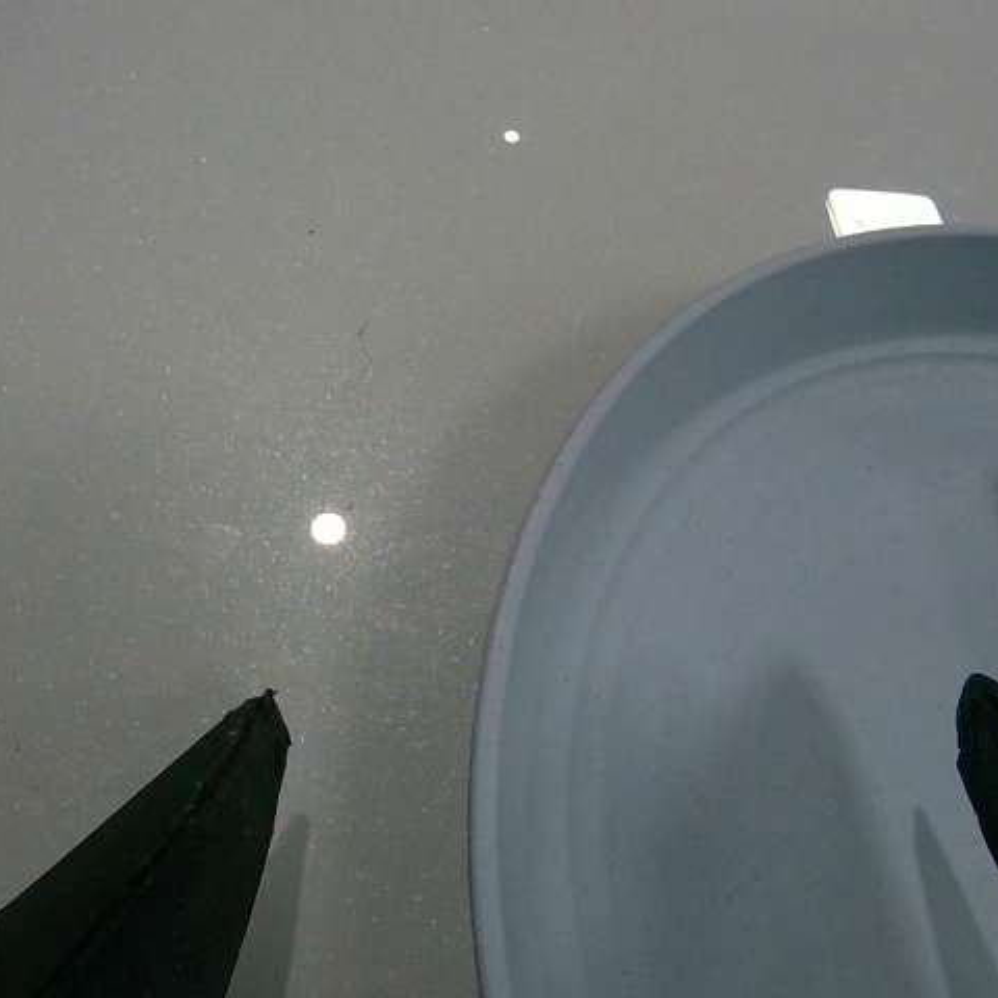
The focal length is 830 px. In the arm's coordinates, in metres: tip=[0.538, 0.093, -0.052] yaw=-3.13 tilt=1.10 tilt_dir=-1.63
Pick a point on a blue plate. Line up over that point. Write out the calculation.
Blue plate: at (749, 624)
Spot straight below the gripper: (573, 716)
Offset right in the image ≈ 0.031 m
Offset up in the image ≈ 0.021 m
Image right, in the arm's axes = (cos(yaw), sin(yaw)) = (cos(-3.13), sin(-3.13)) = (-1.000, -0.012)
Image up, in the arm's axes = (-sin(yaw), cos(yaw)) = (0.012, -1.000)
Move = offset right · image right + offset up · image up = 0.031 · (-1.000, -0.012) + 0.021 · (0.012, -1.000) = (-0.031, -0.021) m
Goal = tip + move = (0.538, 0.093) + (-0.031, -0.021) = (0.507, 0.072) m
Length of the move = √((-0.031)² + (-0.021)²) = 0.037 m
Lined up before the move (within 0.02 m)? 0.037 ≥ 0.02, so no
